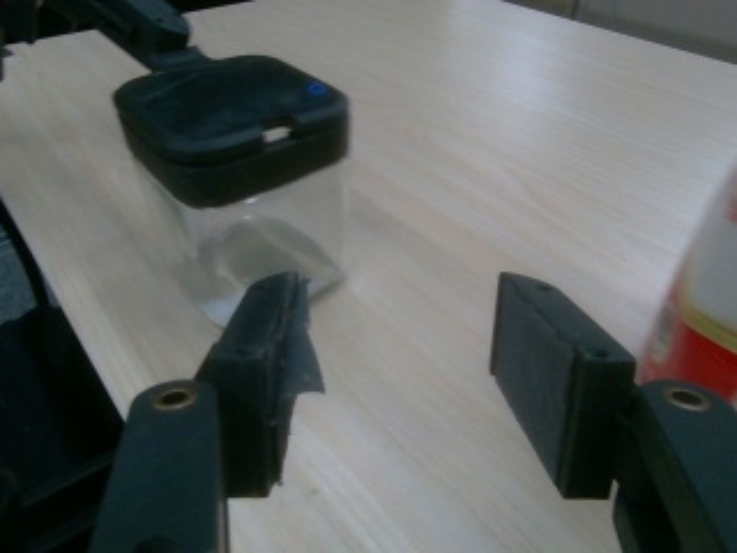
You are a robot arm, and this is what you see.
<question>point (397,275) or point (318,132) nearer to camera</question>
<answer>Looks like point (318,132).</answer>
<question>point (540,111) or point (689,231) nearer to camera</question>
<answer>Looks like point (689,231).</answer>
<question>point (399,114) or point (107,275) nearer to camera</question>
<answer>Looks like point (107,275).</answer>
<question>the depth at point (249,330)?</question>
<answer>Roughly 0.078 m.</answer>
